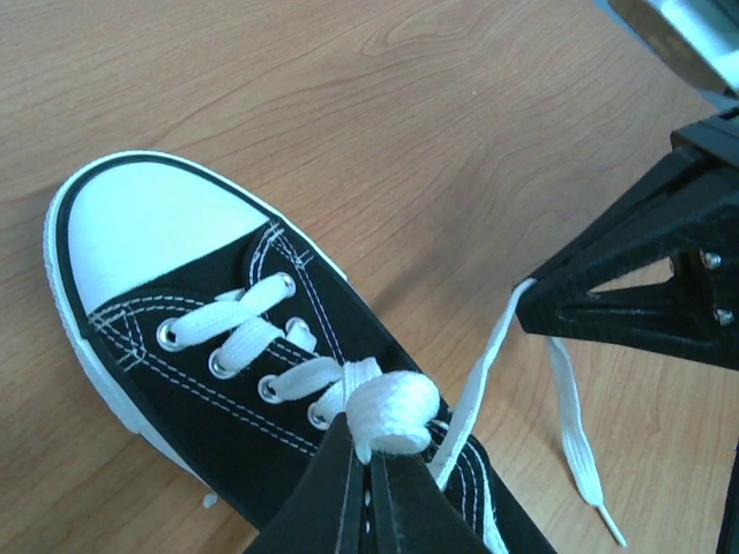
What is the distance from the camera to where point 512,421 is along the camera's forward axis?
0.204 meters

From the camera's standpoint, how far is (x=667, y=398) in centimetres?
24.5

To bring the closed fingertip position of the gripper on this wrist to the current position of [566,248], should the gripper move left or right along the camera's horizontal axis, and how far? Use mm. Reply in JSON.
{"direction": "right", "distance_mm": 76}

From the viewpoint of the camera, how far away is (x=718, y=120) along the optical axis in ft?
0.523

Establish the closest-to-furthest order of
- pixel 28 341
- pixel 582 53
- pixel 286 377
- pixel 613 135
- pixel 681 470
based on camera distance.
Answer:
pixel 286 377, pixel 28 341, pixel 681 470, pixel 613 135, pixel 582 53

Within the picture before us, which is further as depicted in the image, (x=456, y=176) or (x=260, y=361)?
(x=456, y=176)

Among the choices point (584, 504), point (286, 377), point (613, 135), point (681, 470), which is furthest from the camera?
point (613, 135)

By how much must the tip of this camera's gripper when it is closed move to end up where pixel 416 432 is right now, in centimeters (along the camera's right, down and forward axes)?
(0.8, -0.8, -1.8)

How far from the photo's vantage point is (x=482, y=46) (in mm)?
347

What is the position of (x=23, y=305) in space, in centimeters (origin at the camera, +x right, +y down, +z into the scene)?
(-12.0, 0.9, 15.7)

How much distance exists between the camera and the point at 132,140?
0.202 metres

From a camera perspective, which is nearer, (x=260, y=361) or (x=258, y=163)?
(x=260, y=361)

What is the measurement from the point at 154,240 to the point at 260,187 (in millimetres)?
81

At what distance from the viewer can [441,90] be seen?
302mm

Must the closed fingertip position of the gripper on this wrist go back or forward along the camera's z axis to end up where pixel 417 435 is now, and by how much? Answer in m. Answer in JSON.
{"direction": "back", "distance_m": 0.018}

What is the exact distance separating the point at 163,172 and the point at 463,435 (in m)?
0.131

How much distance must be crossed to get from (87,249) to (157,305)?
2.9cm

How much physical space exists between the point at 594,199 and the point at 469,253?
125mm

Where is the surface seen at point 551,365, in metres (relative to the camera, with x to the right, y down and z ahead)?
(0.092, 0.042, 0.222)

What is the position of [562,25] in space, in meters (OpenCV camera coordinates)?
(0.183, -0.235, 0.415)

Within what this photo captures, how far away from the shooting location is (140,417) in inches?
5.23

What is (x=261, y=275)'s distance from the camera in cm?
15.3

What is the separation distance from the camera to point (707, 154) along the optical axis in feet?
0.476

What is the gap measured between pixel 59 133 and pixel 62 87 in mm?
28

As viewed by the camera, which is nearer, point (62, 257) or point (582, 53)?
point (62, 257)

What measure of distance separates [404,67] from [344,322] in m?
0.208

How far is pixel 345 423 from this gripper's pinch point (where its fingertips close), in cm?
1.2
